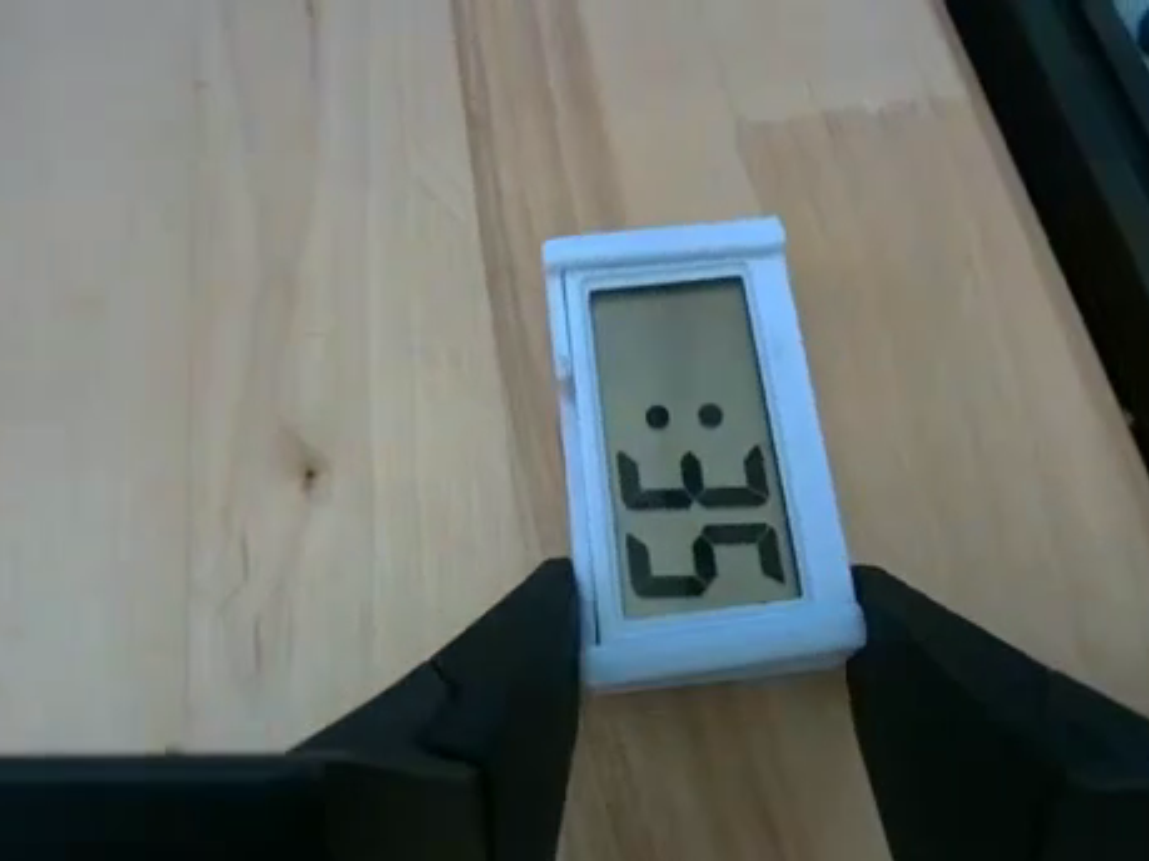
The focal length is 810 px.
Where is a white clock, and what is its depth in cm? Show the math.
Pixel: (707, 529)
Edges: (681, 225), (726, 676)
Apparent span = √((726 − 681)² + (676 − 225)²) = 453 px
Real span ≈ 5.7 cm
Depth = focal length × real span / apparent span = 810 × 5.7 / 453 = 10.2 cm
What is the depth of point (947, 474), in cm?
11.0
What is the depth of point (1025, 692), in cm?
7.0
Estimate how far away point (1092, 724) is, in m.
0.064
